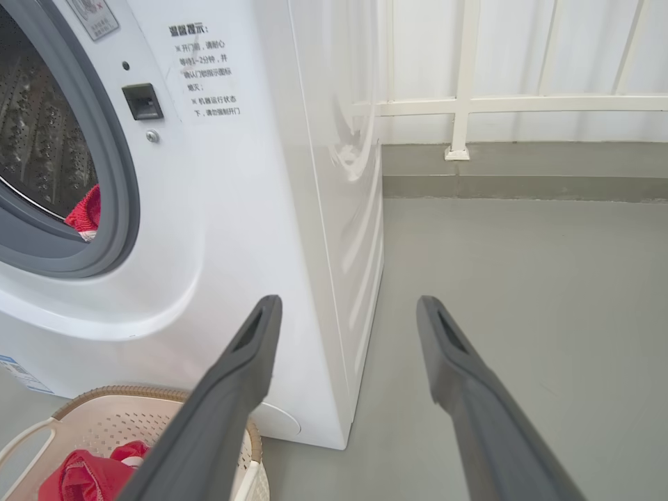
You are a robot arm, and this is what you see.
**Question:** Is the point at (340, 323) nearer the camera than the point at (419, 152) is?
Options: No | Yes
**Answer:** Yes

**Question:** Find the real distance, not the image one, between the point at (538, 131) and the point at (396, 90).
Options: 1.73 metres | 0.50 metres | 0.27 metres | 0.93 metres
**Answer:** 0.50 metres

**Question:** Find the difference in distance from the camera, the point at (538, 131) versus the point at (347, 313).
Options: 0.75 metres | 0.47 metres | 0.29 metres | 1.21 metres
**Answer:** 0.75 metres

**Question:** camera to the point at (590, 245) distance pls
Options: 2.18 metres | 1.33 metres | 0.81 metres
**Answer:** 0.81 metres

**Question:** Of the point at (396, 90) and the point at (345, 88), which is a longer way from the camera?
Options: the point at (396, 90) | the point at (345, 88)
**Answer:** the point at (396, 90)

